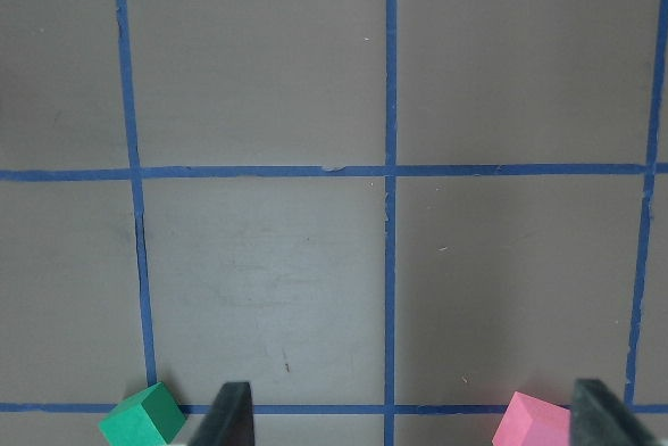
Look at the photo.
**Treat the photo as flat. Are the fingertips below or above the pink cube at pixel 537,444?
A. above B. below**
A

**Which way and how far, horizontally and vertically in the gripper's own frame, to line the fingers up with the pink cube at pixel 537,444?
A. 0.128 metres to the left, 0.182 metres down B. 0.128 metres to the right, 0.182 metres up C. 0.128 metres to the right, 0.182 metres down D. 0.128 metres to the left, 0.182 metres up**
C

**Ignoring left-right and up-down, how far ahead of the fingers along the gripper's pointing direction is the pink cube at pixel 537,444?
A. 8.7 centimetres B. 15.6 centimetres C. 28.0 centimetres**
C

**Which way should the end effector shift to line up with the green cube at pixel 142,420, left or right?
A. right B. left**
B

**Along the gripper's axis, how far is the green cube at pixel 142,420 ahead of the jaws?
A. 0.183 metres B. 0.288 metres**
B

